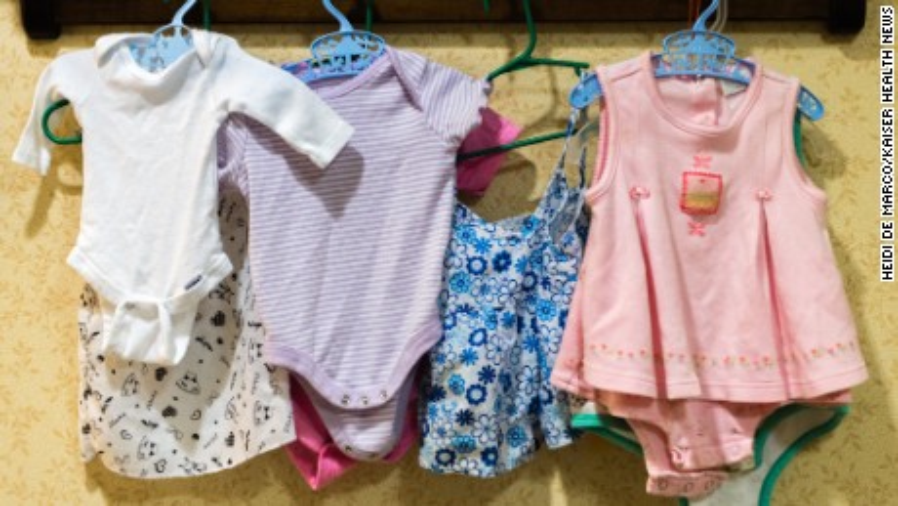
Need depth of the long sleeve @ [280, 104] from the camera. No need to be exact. 1.3 metres
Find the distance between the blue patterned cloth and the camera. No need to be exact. 1.3 metres
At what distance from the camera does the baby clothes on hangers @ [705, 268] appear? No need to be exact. 1.3 metres
